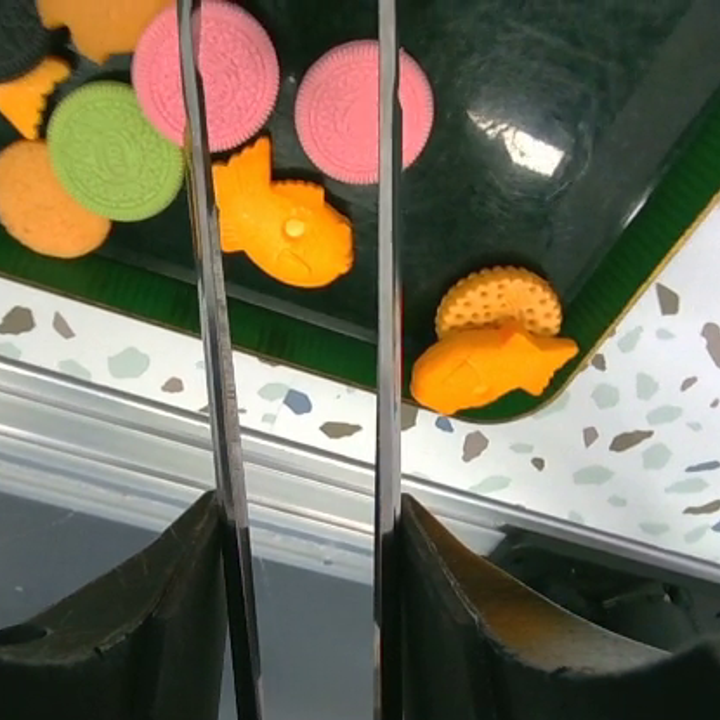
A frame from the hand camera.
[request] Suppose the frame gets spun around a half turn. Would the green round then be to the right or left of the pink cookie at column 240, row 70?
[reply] right
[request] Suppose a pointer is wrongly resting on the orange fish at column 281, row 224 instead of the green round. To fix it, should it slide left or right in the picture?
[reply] left
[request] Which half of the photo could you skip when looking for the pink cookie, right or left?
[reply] right
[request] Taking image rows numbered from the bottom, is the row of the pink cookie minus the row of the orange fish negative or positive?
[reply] positive
